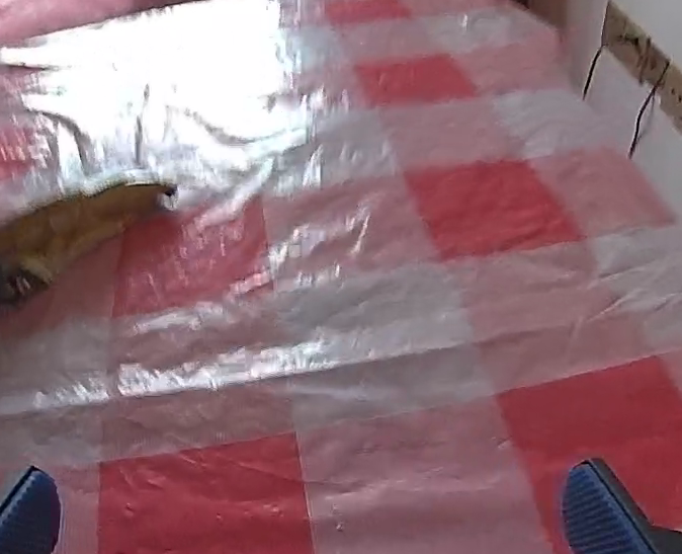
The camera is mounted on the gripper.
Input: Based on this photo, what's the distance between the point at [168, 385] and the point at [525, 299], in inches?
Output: Just about 4.7 inches.
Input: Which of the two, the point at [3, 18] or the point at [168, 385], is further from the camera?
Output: I'd go with the point at [3, 18].
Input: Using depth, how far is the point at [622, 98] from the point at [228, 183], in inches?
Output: It's about 40.2 inches.
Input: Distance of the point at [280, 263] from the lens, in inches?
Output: I'd estimate 8.8 inches.
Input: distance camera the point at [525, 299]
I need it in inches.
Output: Approximately 8.1 inches.
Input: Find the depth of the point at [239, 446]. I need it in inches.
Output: About 6.7 inches.
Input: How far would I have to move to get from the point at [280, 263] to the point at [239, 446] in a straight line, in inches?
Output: About 3.0 inches.
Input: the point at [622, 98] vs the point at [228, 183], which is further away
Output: The point at [622, 98] is the more distant one.
